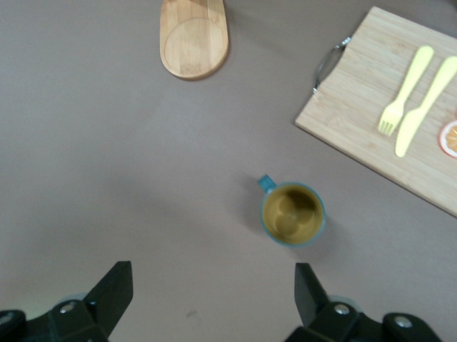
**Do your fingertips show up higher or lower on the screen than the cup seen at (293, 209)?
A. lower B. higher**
A

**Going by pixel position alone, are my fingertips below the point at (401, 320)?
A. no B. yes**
A

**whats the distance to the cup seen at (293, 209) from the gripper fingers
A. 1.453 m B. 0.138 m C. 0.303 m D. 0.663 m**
C

